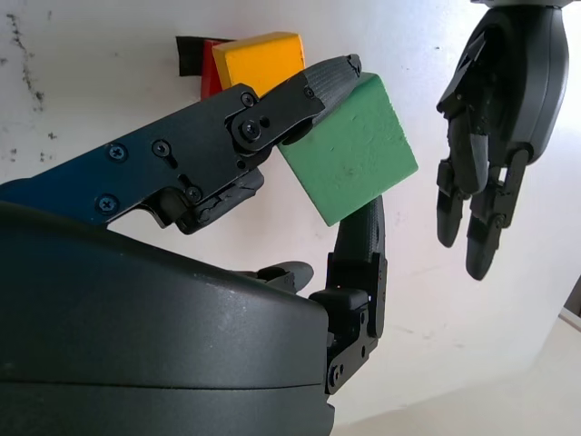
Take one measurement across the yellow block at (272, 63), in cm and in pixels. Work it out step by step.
Real size ≈ 5.5 cm
Edges: (218, 75), (303, 57)
Size in pixels = √((303 − 218)² + (75 − 57)²) = 87 px
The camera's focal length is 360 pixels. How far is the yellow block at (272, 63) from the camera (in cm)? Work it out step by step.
Depth = focal length × real size / size in pixels = 360 × 5.5 / 87 = 22.8 cm
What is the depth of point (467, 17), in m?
0.347
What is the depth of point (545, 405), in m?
0.852
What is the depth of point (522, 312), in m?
0.646
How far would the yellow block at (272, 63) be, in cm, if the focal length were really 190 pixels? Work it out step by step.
Depth = focal length × real size / size in pixels = 190 × 5.5 / 87 = 12.0 cm
